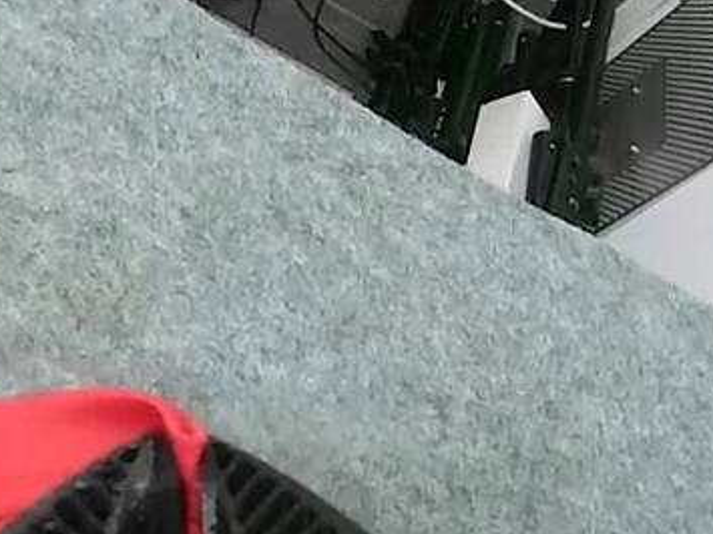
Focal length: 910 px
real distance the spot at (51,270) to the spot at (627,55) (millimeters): 998
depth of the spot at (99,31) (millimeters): 226
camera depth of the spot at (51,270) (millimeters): 193
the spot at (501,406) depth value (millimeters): 234
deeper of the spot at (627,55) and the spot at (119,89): spot at (627,55)
